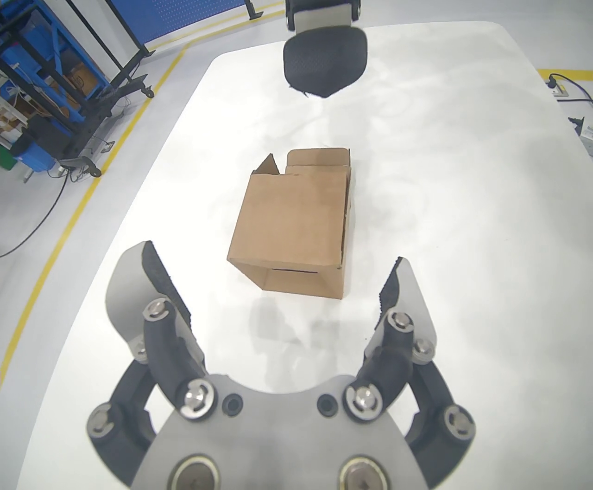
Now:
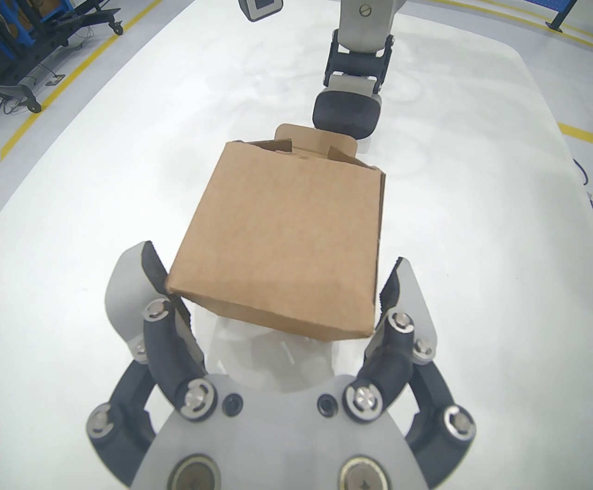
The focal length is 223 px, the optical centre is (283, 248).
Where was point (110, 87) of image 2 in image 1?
[162, 153]
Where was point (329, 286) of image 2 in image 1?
[312, 257]
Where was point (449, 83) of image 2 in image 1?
[431, 79]
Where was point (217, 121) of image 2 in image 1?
[241, 163]
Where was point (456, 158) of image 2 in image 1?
[440, 147]
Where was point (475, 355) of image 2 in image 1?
[468, 307]
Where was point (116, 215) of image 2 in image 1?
[184, 244]
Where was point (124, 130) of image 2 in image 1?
[179, 184]
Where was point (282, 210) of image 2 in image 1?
[282, 219]
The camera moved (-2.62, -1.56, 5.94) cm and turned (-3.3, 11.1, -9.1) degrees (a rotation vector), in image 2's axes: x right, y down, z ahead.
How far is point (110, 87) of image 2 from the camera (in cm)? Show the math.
Same point in image 1: (162, 153)
Lens distortion: too large to triangulate
Estimated depth ≈ 26.6 cm
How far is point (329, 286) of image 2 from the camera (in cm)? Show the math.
Same point in image 1: (312, 257)
Lens distortion: small
With the camera's turn undone = (312, 257) rotated by (3.3, -11.1, 9.1) degrees = (268, 245)
Shift in x = 268 − 329 = -61 px
Pixels from centre = 268 − 283 = -15 px
Depth = (focal length × move right − pixels from centre × move ahead) ÷ shift = (223 × (-2.62) − (-15) × 5.94) ÷ (-61) = (-584.26 − (-89.1)) ÷ (-61) = -495.16 ÷ (-61) = 8.1 cm
